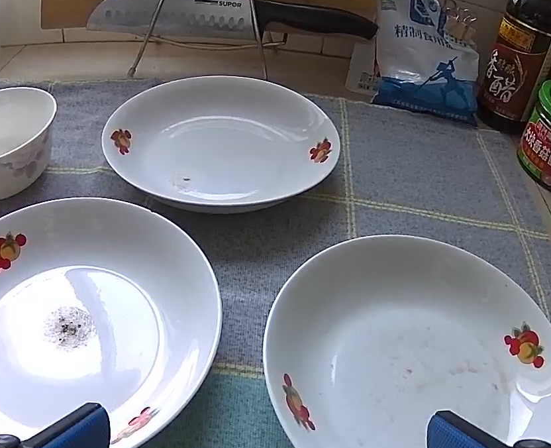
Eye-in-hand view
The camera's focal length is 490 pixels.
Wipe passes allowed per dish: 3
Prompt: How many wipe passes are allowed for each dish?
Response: 3 passes

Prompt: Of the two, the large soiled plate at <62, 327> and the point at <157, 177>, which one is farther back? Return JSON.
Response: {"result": "point at <157, 177>"}

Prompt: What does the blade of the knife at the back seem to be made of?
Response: Metal

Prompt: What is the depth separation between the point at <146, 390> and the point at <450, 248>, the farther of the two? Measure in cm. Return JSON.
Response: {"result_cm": 6.5}

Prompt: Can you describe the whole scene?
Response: Three white plates with red and orange fruit designs sit on a gray cloth with yellow lines, and part of a white bowl shows at the left. Behind them are a large knife with a black handle, a blue and white bag, a dark bottle and a jar with a green lid. Two gripper tips poke in at the bottom edge.

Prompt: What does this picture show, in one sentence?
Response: It shows white dishes, some with dirty marks, laid out on a cloth-covered surface with a knife and food packages behind them.

